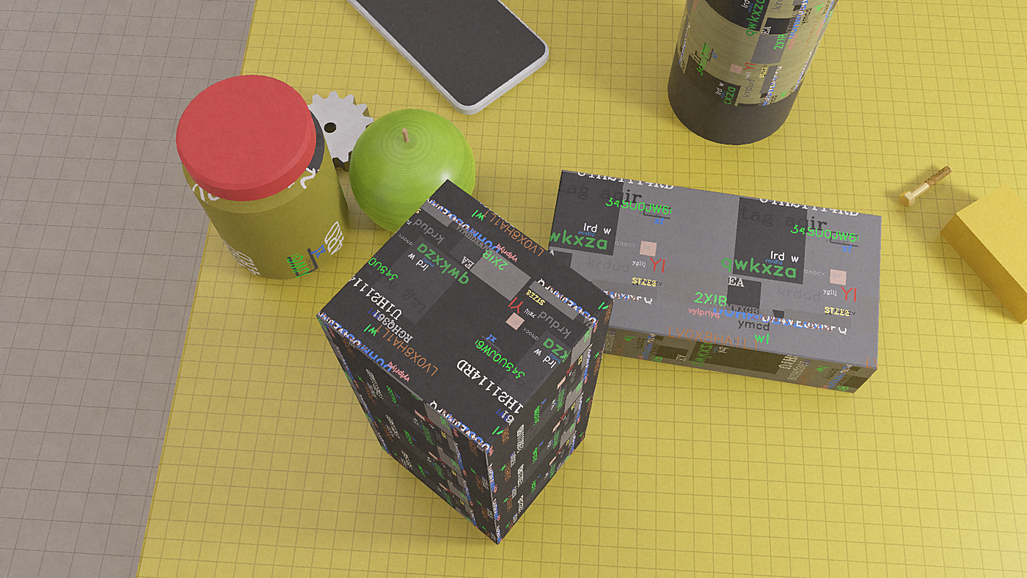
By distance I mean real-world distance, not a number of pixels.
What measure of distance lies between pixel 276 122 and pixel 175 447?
0.180 metres

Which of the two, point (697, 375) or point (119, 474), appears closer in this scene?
point (697, 375)

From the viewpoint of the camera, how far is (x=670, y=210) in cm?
53.1

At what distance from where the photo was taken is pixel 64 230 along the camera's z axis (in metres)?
1.327

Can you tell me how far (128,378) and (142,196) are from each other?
26.1 cm

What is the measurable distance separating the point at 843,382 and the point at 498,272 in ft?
0.806

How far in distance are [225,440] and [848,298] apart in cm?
33.1

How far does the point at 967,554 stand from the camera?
49.6cm

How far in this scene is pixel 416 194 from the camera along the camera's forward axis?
52.0 centimetres

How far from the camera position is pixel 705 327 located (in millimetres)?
503

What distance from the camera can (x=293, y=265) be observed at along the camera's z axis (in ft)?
1.774

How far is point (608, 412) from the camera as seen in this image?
52.7 centimetres

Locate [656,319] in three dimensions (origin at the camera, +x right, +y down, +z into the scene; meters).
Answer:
(0.072, 0.015, 0.505)

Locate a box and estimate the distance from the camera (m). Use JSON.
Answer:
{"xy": [471, 356], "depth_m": 0.344}

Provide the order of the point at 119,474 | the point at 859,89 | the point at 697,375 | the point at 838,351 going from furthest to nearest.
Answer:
the point at 119,474, the point at 859,89, the point at 697,375, the point at 838,351

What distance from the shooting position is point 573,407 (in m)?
0.428

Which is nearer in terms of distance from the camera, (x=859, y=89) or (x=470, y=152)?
(x=470, y=152)

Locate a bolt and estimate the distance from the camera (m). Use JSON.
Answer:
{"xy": [923, 187], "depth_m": 0.574}

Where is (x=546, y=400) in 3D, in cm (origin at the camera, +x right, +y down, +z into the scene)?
(1.2, 4.1, 36.6)
